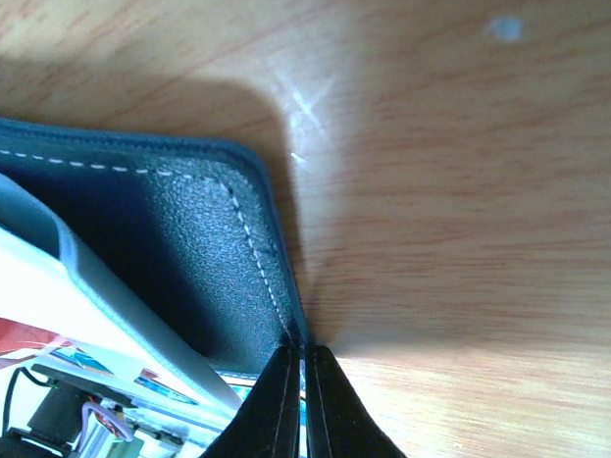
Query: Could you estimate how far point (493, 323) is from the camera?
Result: roughly 5.9 centimetres
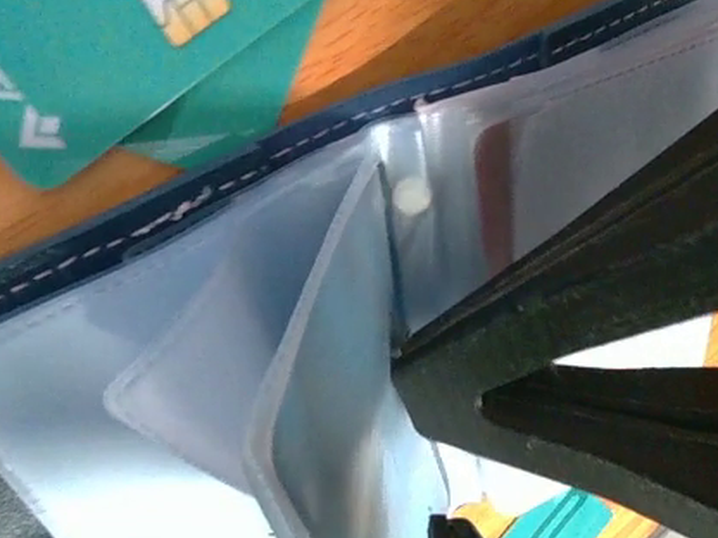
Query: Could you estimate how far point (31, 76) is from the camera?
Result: roughly 7.3 centimetres
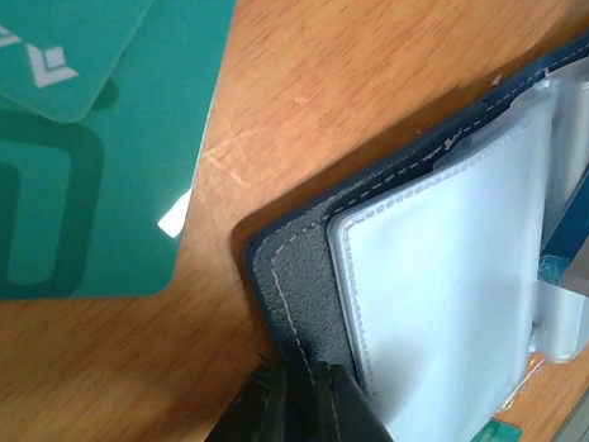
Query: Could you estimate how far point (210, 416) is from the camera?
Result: roughly 9.2 centimetres
